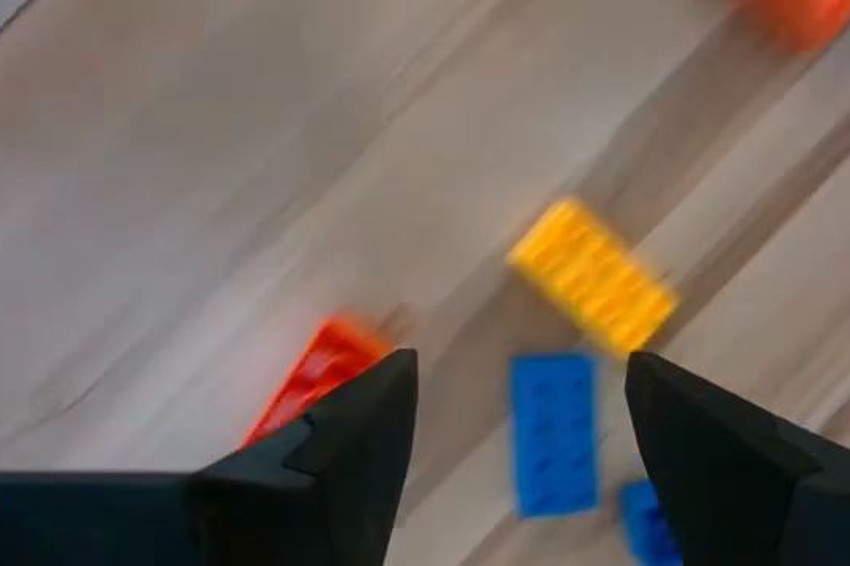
[request] If the yellow block located at (592, 294) stays put and the red-orange block located at (317, 374) is nudged sideways toward it, is the red-orange block located at (317, 374) nudged left or right?
[reply] right
[request] Which of the yellow block located at (592, 294) or the red-orange block located at (317, 374) could be slid right, as the camera sees it, without getting any closer to the other?
[reply] the yellow block
